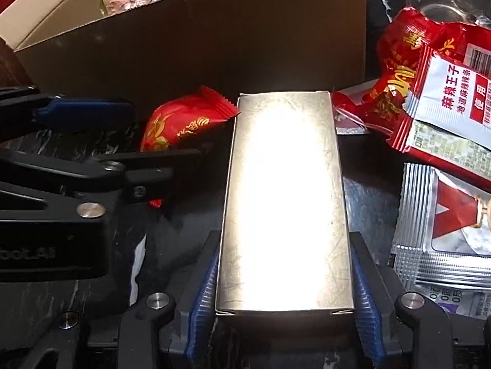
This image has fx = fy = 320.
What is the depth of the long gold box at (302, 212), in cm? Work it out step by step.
True size ≈ 4.3 cm
Endpoints: (223, 215), (346, 211)
Size in the image = sqrt((346 - 223)^2 + (215 - 211)^2) = 123 px
Depth = focal length * true size / size in the image = 320 * 4.3 / 123 = 11.2 cm
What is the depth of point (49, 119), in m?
0.13
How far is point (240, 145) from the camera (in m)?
0.13
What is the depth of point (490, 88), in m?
0.13
